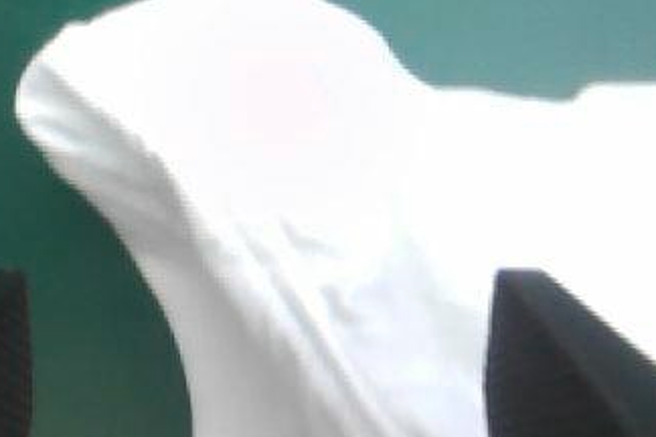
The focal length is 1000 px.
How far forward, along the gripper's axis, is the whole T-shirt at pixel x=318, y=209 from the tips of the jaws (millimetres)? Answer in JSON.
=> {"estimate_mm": 83}
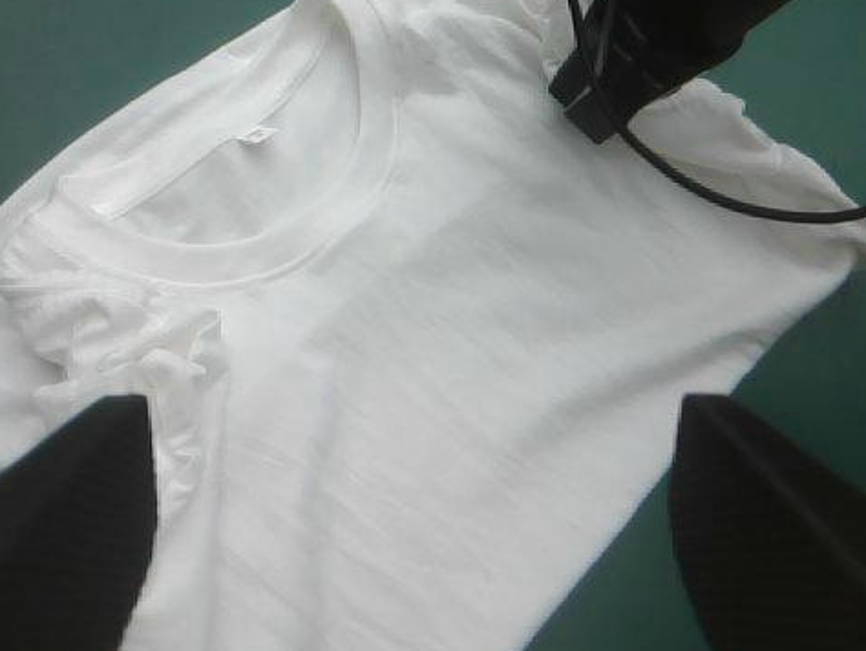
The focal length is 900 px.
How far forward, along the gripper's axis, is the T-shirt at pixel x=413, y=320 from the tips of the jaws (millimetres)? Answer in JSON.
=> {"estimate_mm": 279}
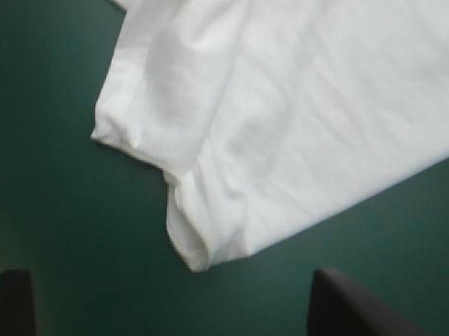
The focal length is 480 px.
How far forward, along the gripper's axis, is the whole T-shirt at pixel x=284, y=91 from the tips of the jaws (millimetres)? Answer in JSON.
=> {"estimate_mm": 191}
